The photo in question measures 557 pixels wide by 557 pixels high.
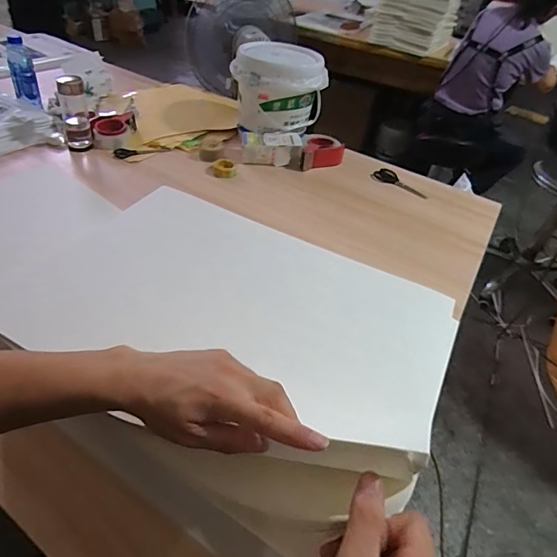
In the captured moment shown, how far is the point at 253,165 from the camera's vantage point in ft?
3.795

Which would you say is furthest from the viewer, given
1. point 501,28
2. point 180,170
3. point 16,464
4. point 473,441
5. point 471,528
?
point 501,28

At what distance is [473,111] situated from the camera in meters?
1.955

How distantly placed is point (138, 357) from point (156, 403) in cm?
5.0

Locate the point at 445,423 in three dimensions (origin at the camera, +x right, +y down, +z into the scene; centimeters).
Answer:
(59.5, 51.3, 156.7)

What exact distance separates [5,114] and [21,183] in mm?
327

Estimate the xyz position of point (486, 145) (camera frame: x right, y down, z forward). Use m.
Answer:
(1.002, -0.652, 2.023)

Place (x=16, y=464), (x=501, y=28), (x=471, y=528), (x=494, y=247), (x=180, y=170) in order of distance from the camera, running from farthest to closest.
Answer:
(x=494, y=247), (x=501, y=28), (x=471, y=528), (x=180, y=170), (x=16, y=464)

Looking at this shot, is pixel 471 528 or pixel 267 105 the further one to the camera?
pixel 471 528

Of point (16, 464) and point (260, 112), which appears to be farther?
point (260, 112)

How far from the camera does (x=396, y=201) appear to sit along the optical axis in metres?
1.115

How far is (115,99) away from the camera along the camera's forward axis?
4.355 ft

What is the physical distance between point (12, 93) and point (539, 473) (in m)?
2.125

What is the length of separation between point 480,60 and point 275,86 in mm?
1230

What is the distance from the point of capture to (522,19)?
5.544 feet

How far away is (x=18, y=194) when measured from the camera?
2.958 ft

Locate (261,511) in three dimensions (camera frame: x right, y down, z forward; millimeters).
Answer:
(-16, 190, 355)

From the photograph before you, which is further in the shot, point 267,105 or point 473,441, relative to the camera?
point 473,441

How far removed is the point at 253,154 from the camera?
1141 mm

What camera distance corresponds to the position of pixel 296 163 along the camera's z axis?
1.207m

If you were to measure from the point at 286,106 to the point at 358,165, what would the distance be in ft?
0.910

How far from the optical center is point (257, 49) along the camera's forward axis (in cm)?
119.4

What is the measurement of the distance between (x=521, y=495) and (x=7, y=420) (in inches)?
62.11
